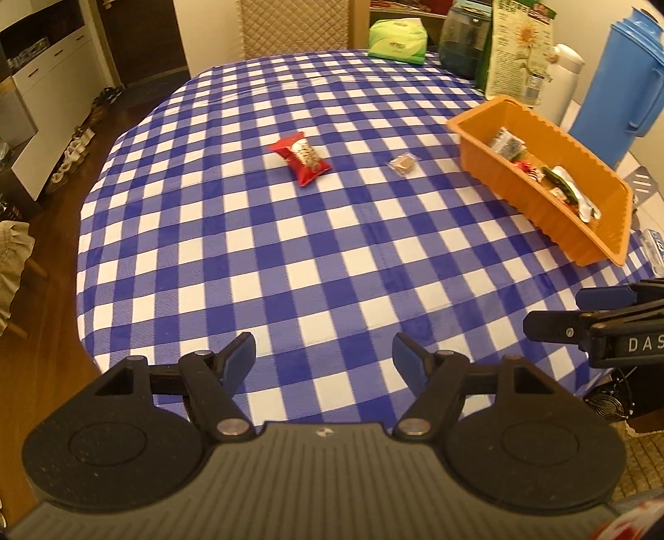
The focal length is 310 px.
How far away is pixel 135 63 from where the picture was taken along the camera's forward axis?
7.170 feet

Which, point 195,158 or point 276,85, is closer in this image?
point 195,158

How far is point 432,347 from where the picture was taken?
25.2cm

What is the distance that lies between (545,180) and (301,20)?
1.082 meters

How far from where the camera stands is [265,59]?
0.606m

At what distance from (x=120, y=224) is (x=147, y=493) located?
382 millimetres

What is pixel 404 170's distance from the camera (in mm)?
370

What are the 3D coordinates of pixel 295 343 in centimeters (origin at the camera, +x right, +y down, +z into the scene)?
(-2.4, 6.9, 25.7)

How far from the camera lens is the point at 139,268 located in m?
0.298

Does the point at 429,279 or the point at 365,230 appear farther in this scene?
the point at 365,230

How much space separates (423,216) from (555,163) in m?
0.293

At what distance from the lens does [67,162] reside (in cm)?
155.9

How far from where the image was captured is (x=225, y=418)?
6.2 centimetres

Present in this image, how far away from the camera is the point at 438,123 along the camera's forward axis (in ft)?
1.451

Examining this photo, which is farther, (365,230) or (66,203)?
(66,203)

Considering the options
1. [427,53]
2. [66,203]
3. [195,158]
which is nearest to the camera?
[195,158]

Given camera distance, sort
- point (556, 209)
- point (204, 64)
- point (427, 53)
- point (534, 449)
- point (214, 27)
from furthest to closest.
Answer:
point (204, 64), point (214, 27), point (427, 53), point (556, 209), point (534, 449)

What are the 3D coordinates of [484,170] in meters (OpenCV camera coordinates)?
(0.204, -0.117, 0.344)

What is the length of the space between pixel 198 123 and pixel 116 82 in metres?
3.080

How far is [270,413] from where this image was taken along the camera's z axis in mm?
224

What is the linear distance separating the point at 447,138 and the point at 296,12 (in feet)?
3.155

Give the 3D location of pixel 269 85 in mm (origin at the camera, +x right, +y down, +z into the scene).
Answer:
(-104, -333, 510)

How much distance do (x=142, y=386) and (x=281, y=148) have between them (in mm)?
324
